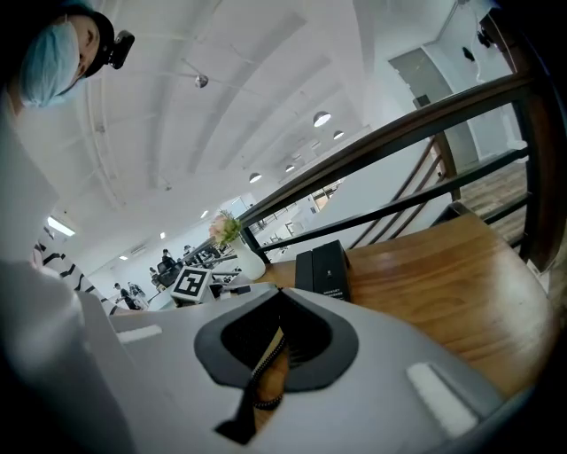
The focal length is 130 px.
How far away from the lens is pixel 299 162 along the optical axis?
19.501 ft

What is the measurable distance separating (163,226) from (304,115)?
7055 mm

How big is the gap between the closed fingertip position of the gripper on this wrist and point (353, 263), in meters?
0.421

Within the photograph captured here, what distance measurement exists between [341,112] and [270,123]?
263.5cm

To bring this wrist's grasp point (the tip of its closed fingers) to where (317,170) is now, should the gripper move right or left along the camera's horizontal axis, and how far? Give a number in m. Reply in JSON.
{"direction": "right", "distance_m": 0.157}

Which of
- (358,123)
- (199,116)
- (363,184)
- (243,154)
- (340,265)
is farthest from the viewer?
(243,154)

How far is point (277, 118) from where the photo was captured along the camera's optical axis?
4087 millimetres

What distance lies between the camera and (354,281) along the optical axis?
14.15 inches

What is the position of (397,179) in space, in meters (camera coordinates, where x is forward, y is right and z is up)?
(1.355, 1.477, 0.589)

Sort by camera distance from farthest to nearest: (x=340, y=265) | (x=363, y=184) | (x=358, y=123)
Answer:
(x=358, y=123) → (x=363, y=184) → (x=340, y=265)

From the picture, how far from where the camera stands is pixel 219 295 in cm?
21.6

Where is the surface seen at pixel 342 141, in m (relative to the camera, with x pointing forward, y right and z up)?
(4.782, 2.520, 3.508)

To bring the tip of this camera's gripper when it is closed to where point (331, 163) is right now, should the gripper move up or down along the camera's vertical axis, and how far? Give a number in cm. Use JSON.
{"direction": "up", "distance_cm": 30.0}

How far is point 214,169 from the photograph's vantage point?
5.358 m

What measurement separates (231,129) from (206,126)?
0.880m

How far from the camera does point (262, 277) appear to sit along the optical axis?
70.3 cm

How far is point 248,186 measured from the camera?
249.14 inches

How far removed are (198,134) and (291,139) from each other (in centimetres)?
350.7

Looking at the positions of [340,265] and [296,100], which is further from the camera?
[296,100]

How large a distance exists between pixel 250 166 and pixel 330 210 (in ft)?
18.012

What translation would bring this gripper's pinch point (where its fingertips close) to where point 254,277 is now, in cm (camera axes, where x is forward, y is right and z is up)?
(61.1, -14.6, -24.2)

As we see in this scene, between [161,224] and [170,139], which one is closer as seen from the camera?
[170,139]

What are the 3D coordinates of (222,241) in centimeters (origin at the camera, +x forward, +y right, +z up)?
(64.2, -29.8, -8.1)

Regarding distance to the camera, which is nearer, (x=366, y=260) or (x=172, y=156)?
(x=366, y=260)

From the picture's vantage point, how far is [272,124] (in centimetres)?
429.0

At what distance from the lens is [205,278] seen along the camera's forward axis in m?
0.209

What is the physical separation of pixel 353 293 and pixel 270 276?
0.430 meters
